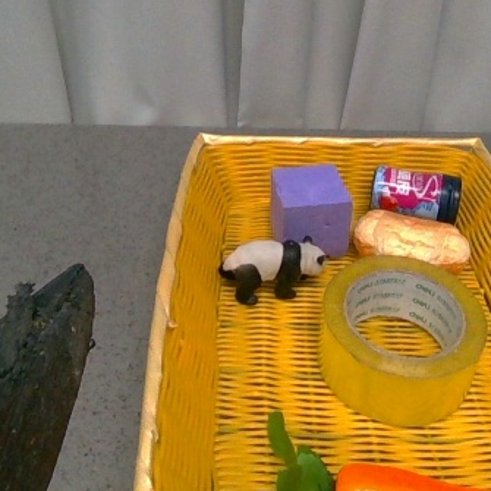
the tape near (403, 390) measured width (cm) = 10.3
